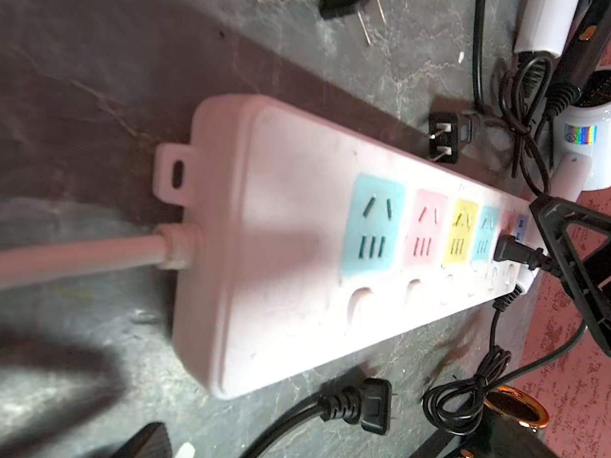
If both were the same real size, which would look smaller in the photo: the power strip at pixel (x=352, y=236) or the black plug at pixel (x=358, y=405)?
the black plug
If someone denied that the power strip at pixel (x=352, y=236) is farther from the camera than the black plug at pixel (x=358, y=405), would they be right or wrong?
right
